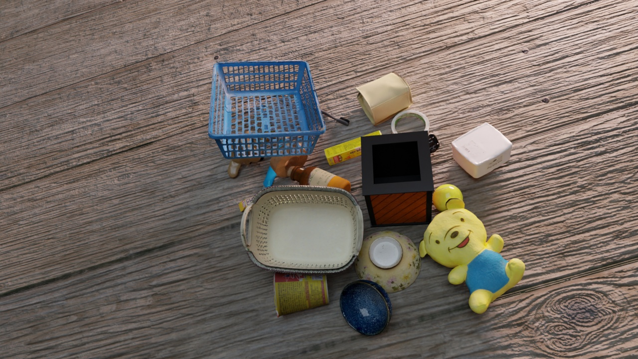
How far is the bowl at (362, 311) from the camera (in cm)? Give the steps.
Endpoints: (365, 280), (365, 335)
Actual span ≈ 11.4 cm
Apparent span = 335 - 280 = 55 px
Focal length ≈ 460 px
Depth = focal length × actual span / apparent span = 460 × 11.4 / 55 = 95.3 cm
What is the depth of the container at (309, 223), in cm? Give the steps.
Endpoints: (240, 230), (363, 230)
Actual span ≈ 26.8 cm
Apparent span = 363 - 240 = 123 px
Depth = focal length × actual span / apparent span = 460 × 26.8 / 123 = 100.2 cm
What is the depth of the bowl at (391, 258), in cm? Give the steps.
Endpoints: (354, 262), (421, 262)
Actual span ≈ 14.3 cm
Apparent span = 421 - 354 = 67 px
Depth = focal length × actual span / apparent span = 460 × 14.3 / 67 = 98.2 cm
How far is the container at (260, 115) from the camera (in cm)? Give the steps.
Endpoints: (208, 124), (325, 124)
Actual span ≈ 29.1 cm
Apparent span = 325 - 208 = 117 px
Depth = focal length × actual span / apparent span = 460 × 29.1 / 117 = 114.4 cm
